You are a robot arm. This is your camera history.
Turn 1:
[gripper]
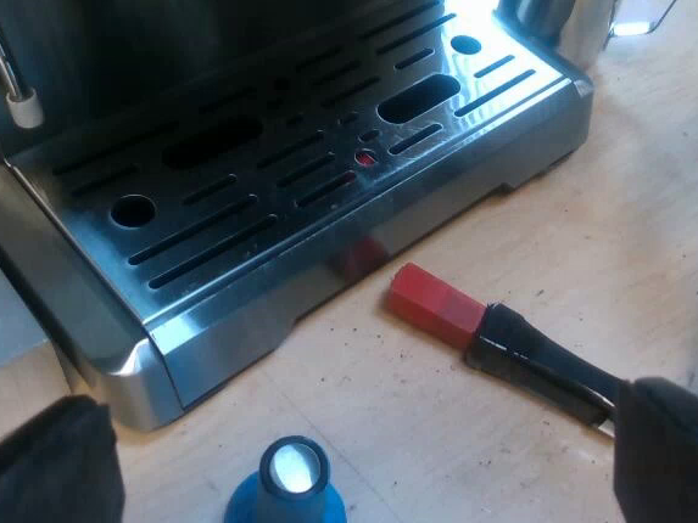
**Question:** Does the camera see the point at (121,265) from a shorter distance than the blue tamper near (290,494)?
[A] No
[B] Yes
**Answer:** A

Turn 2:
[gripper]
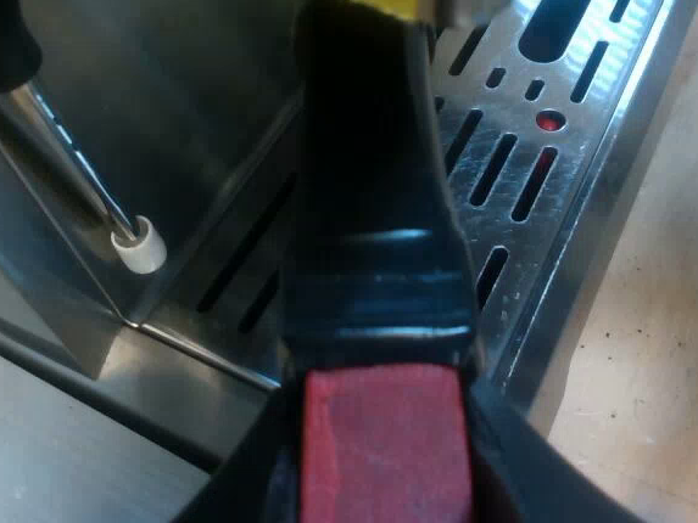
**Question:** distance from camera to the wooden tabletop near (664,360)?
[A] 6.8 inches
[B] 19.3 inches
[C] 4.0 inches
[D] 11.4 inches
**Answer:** D

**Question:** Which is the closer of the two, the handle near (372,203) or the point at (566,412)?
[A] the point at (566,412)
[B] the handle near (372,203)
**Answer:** B

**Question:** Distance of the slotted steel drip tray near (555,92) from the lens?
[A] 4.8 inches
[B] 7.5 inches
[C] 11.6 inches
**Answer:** C

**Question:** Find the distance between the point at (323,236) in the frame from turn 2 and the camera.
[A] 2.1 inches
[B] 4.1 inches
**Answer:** B

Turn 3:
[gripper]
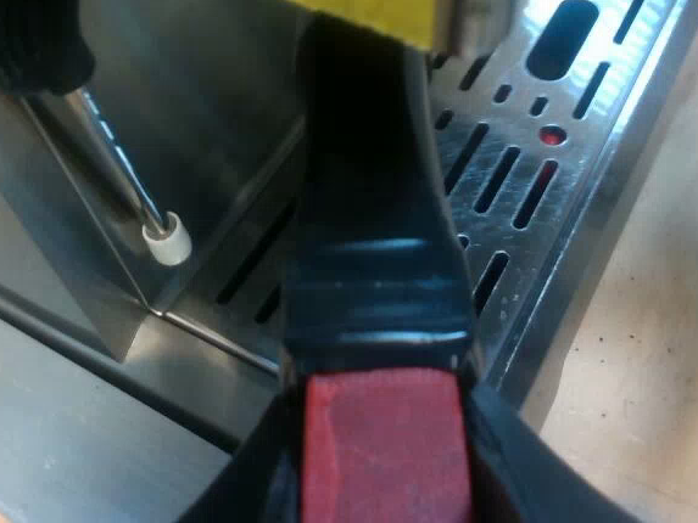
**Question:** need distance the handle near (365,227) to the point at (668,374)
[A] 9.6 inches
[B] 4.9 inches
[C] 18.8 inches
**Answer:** A

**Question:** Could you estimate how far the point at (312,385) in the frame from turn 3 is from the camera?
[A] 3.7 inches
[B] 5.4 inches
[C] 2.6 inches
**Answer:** A

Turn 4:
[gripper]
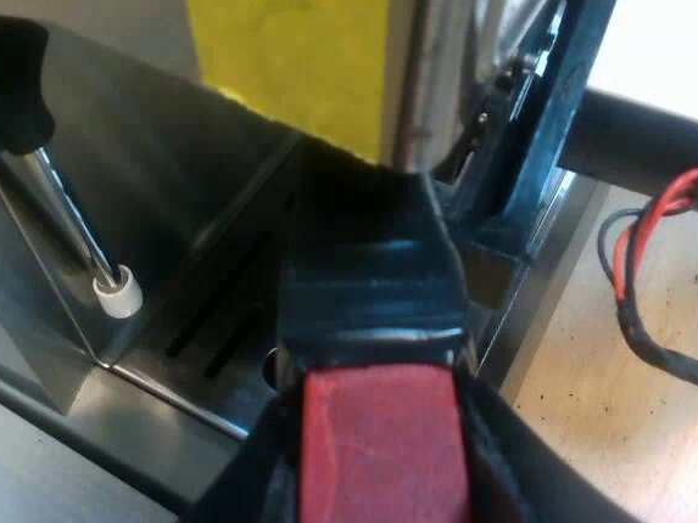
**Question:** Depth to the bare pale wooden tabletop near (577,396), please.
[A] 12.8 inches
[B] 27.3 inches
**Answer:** A

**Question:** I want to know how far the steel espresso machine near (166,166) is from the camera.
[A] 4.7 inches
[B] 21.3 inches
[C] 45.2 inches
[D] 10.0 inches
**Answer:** D

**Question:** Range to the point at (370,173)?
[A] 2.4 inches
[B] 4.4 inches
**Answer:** B

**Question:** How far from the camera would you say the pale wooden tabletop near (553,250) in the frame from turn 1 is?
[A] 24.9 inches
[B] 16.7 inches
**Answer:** B

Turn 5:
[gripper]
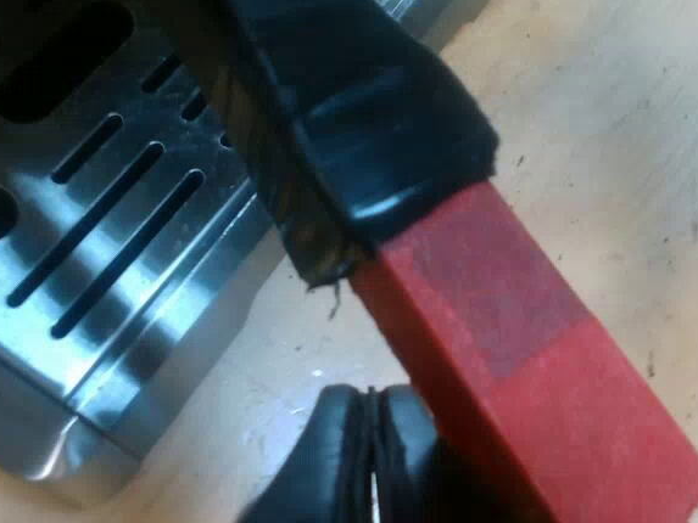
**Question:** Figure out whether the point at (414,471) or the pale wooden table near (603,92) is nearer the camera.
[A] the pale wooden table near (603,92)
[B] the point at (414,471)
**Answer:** B

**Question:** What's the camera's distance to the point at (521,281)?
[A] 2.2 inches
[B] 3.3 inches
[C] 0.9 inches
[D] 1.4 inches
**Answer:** B

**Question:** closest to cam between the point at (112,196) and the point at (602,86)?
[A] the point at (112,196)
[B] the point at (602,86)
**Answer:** A

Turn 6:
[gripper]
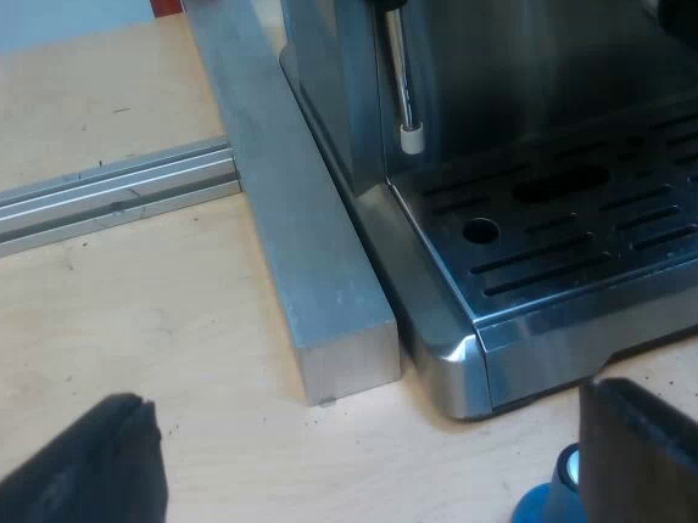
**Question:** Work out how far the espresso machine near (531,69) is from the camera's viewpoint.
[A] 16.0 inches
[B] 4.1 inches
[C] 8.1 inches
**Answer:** A

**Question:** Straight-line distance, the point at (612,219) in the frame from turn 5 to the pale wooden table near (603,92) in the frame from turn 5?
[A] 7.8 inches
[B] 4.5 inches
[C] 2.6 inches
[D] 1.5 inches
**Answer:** C

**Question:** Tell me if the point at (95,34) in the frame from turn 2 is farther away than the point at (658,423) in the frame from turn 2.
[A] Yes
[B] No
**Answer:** B

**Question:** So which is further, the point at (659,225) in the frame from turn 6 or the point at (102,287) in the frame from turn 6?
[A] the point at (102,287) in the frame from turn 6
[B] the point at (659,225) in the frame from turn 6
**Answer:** A

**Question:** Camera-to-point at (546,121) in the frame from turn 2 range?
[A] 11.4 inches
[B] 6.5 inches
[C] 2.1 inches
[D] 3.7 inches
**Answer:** A

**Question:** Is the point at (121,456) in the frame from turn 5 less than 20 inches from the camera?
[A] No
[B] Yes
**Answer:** B

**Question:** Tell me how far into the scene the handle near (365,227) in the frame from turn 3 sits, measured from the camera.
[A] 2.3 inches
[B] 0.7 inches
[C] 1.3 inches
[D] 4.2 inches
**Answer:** D

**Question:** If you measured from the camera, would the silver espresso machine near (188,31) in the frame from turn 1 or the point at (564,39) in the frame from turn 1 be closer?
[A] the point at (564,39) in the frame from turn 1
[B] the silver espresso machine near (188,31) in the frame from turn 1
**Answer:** B

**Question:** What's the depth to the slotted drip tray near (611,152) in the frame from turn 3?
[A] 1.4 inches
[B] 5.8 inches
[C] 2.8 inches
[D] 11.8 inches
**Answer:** D

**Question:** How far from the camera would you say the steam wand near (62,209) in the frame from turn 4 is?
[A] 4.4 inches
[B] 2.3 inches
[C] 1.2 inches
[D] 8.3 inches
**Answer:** D

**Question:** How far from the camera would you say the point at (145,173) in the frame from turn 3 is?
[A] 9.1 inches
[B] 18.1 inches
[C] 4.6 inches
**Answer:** A

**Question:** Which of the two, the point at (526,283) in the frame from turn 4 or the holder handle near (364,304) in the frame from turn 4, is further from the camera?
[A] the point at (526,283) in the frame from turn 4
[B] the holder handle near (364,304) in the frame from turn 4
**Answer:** A

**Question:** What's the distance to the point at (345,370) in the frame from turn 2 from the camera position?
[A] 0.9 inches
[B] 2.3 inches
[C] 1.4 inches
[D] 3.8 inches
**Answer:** D

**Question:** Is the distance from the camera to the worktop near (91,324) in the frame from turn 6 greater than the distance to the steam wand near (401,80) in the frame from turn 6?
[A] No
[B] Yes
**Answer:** B

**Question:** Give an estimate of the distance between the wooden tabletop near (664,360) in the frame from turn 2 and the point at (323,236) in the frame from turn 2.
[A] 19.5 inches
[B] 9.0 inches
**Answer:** B

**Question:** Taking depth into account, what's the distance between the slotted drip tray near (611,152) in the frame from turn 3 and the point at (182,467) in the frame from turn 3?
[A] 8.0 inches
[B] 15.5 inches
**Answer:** A

